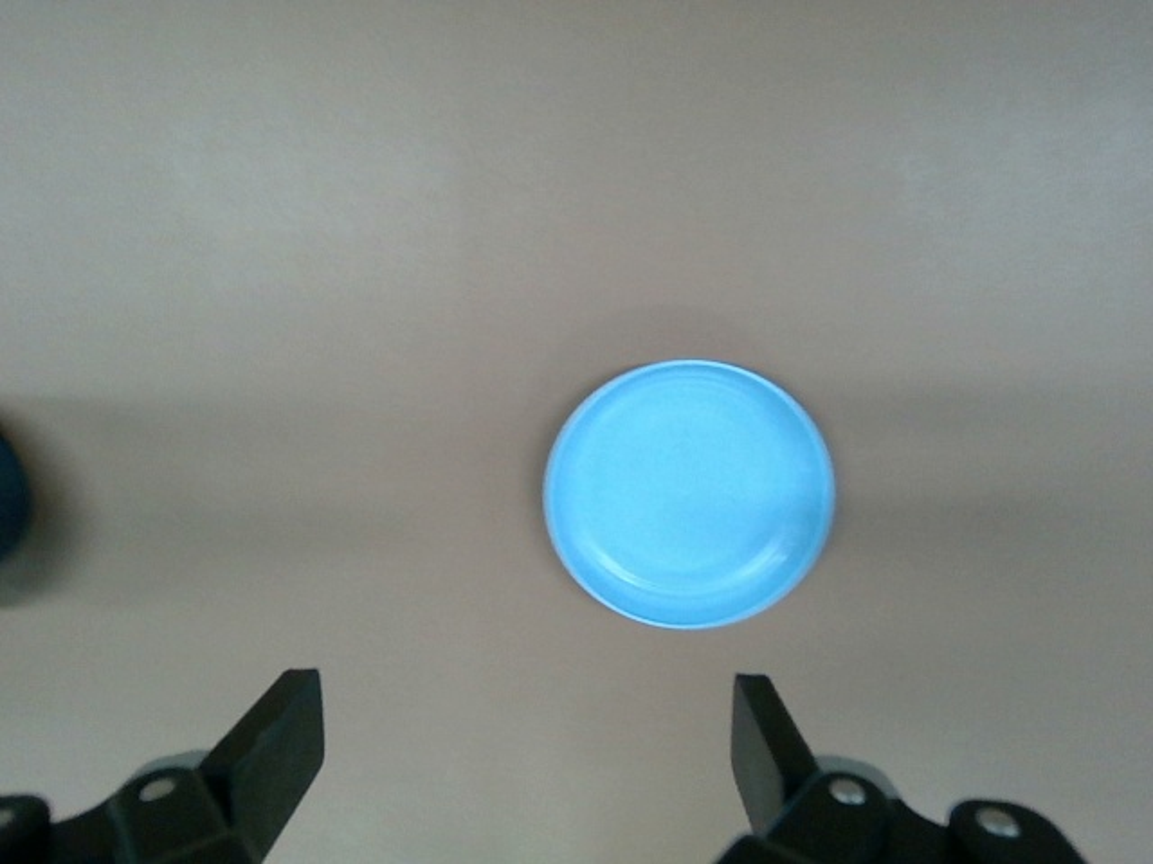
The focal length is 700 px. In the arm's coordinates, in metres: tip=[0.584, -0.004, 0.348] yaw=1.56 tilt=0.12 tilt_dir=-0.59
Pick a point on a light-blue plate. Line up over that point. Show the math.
Light-blue plate: pixel (690, 472)
Where the gripper would land: (591, 417)
Offset right in the image ≈ 0.071 m
Offset up in the image ≈ -0.042 m
Image right, in the arm's axes = (cos(yaw), sin(yaw)) = (cos(1.56), sin(1.56)) = (0.011, 1.000)
Image up, in the arm's axes = (-sin(yaw), cos(yaw)) = (-1.000, 0.011)
Move = offset right × image right + offset up × image up = 0.071 × (0.011, 1.000) + (-0.042) × (-1.000, 0.011) = (0.043, 0.071) m
Target = tip + move = (0.584, -0.004) + (0.043, 0.071) = (0.627, 0.067) m
Length of the move = √(0.043² + 0.071²) = 0.083 m
Lined up before moving (within 0.02 m)? 0.083 ≥ 0.02, so no
